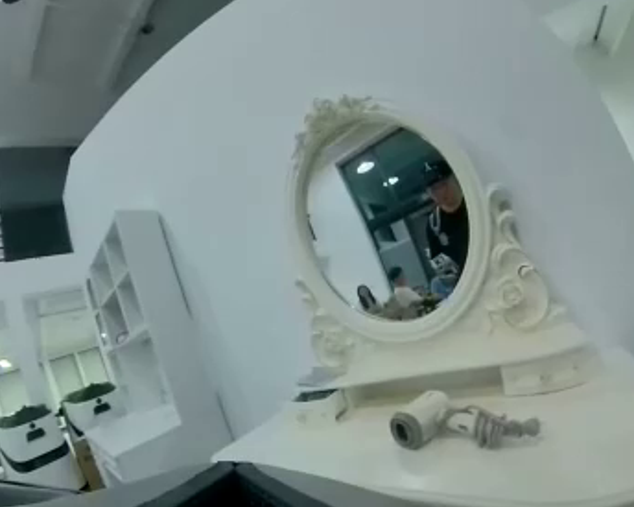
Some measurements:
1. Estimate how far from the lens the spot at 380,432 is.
Estimated at 21.5 inches.
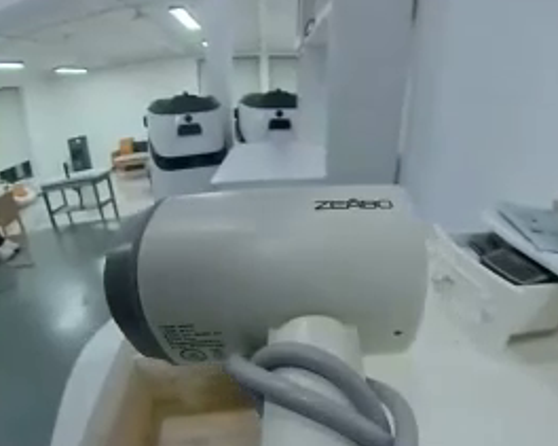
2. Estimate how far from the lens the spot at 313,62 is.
Estimated at 58.6 inches.
